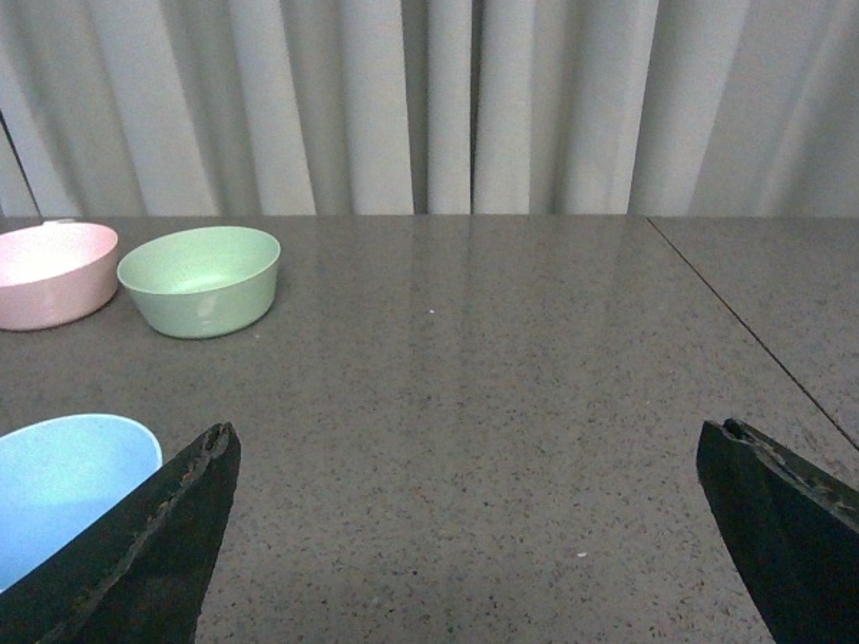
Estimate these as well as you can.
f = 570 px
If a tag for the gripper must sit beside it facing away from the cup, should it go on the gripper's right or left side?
right
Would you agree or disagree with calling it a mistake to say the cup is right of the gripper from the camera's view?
agree
